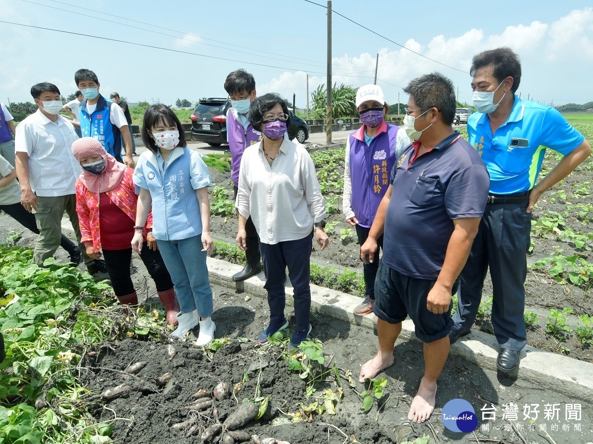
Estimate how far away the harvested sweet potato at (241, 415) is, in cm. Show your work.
Opposite edges: (227, 429), (256, 403)
Physical size ≈ 22.4 cm
Size in pixels = √((256 − 227)² + (429 − 403)²) = 39 px
Focal length ≈ 360 px
Depth = focal length × physical size ÷ size in pixels = 360 × 22.4 ÷ 39 = 206.8 cm
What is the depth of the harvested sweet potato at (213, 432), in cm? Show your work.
Opposite edges: (201, 440), (221, 423)
Physical size ≈ 14.5 cm
Size in pixels = √((221 − 201)² + (440 − 423)²) = 26 px
Depth = focal length × physical size ÷ size in pixels = 360 × 14.5 ÷ 26 = 200.8 cm
